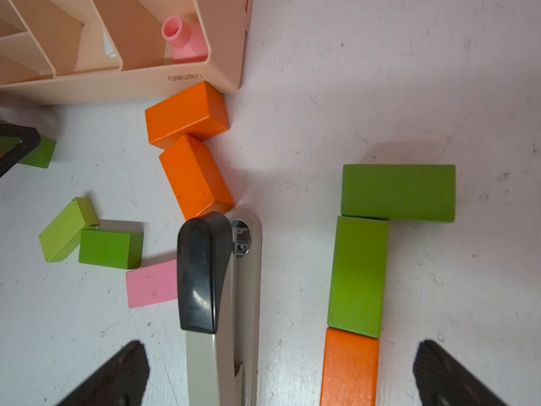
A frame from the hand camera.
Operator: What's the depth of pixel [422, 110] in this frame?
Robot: 0.186 m.
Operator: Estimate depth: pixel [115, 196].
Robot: 0.282 m.
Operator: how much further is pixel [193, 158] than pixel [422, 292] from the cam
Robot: 0.041 m.
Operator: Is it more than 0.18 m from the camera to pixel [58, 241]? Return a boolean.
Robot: True
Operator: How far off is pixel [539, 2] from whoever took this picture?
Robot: 0.166 m.
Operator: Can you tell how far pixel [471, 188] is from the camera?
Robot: 0.171 m.
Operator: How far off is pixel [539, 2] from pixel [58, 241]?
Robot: 0.418 m.
